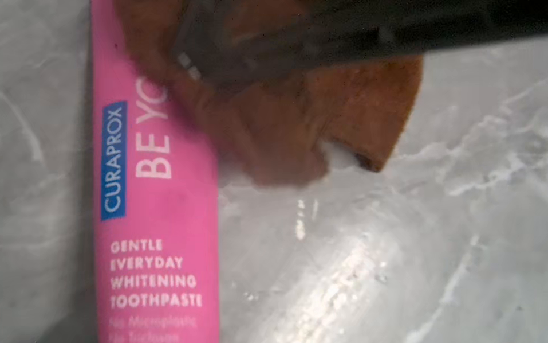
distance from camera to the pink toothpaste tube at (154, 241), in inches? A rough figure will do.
The camera is 4 in from the pink toothpaste tube at (154, 241).
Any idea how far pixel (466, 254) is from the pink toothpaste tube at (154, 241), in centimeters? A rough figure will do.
It comes to 11 cm.
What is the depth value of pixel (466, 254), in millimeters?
Roughly 152 mm from the viewpoint.
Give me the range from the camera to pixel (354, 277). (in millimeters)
137 mm.
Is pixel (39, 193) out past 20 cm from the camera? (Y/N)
N
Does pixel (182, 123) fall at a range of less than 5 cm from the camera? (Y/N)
N
